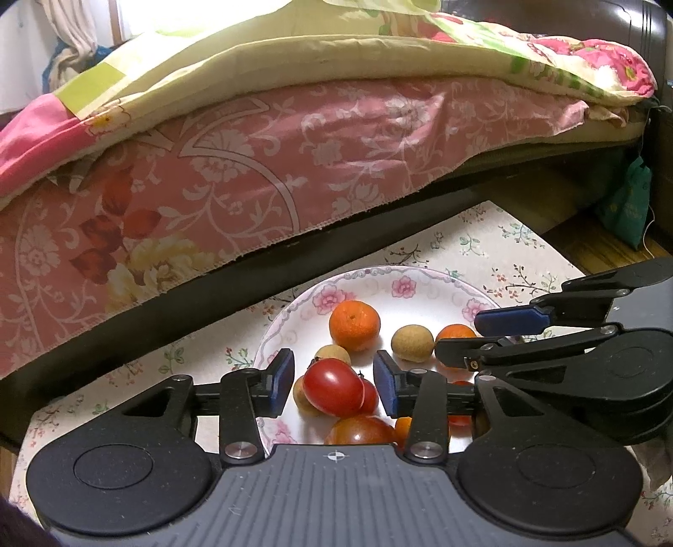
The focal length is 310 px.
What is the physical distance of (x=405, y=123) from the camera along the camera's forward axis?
0.799 ft

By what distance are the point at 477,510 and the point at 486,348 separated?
0.11 metres

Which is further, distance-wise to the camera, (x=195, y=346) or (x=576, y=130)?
(x=576, y=130)

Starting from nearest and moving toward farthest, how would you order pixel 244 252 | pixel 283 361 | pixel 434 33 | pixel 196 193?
pixel 283 361
pixel 196 193
pixel 244 252
pixel 434 33

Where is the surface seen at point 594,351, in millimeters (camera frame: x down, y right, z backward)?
(24, 94, -84)

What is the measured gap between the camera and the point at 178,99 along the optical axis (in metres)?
0.17

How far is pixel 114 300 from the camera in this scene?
0.648 ft

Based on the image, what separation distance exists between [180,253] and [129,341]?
97mm

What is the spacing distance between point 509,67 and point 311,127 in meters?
0.27

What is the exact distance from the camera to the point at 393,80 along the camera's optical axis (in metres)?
0.25

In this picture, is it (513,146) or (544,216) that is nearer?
(513,146)

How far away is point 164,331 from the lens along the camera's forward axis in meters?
0.24

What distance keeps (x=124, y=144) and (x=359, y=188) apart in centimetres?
18.9

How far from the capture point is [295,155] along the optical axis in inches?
8.77

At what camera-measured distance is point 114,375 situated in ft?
0.72

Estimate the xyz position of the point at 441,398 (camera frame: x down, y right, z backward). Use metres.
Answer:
(0.033, 0.031, -0.084)

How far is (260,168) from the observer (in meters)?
0.22

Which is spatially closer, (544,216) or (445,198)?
(445,198)

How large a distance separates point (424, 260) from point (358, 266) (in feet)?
0.21

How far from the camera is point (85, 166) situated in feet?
0.51

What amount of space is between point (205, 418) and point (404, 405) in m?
0.16

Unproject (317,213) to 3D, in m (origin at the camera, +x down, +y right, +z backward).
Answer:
(-0.056, -0.015, -0.247)

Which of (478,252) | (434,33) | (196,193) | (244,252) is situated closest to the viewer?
(196,193)
